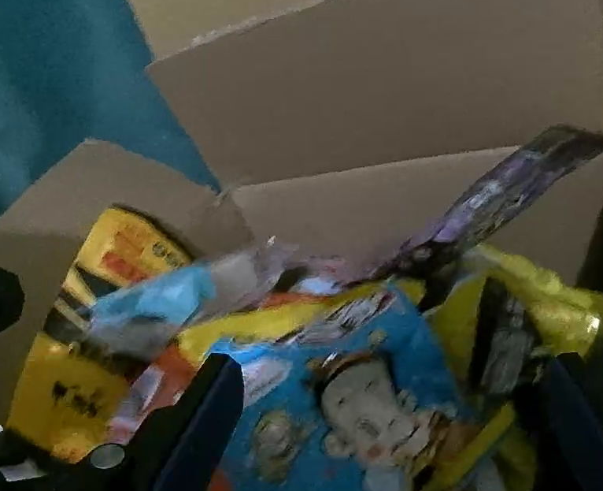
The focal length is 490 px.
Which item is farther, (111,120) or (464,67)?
(111,120)

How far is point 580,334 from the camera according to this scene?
0.181m

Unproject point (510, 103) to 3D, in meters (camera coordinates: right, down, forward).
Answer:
(0.108, -0.075, 0.230)

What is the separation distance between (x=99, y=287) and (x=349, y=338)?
0.491 ft

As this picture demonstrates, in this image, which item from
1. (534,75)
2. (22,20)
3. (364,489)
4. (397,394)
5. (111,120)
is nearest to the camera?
(364,489)

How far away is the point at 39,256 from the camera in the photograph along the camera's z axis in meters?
0.266

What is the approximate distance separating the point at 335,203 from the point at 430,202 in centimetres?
6.4

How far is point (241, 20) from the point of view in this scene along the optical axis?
244 mm

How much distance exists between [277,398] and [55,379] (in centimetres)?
14.1

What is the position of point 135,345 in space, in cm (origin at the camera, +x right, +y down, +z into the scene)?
(-8.6, 5.1, 23.5)

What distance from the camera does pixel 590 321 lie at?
7.18 inches

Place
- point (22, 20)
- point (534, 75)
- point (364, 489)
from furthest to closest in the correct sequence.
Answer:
point (22, 20) → point (534, 75) → point (364, 489)

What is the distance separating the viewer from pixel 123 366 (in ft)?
0.791

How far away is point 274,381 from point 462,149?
180 millimetres

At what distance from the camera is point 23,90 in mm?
292

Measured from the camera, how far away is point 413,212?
0.990 ft

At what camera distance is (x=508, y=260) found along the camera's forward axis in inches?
9.58

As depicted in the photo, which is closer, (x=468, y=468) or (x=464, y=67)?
(x=468, y=468)

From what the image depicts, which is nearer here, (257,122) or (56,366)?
(56,366)

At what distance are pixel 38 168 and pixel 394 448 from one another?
0.998 ft

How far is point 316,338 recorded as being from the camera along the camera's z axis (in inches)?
6.74

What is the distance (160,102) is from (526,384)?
0.309m

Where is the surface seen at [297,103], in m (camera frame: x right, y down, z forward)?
(-0.004, -0.081, 0.273)
